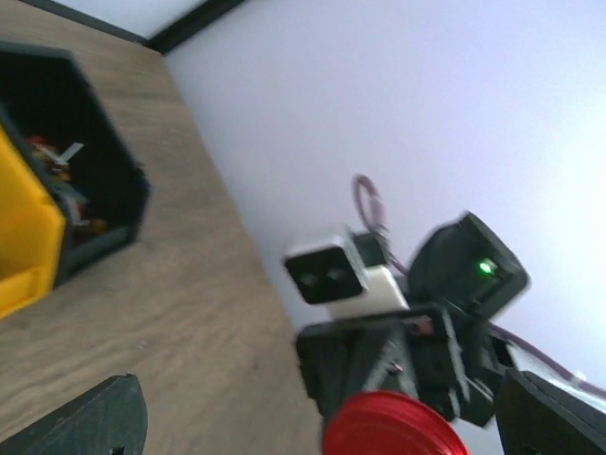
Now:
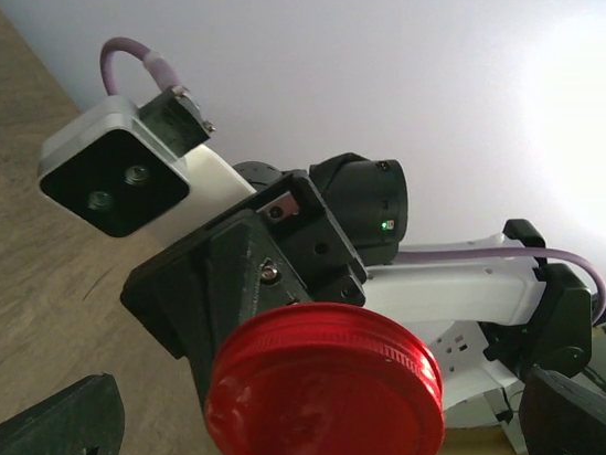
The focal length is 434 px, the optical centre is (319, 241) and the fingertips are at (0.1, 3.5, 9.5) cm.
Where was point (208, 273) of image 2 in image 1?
[354, 350]
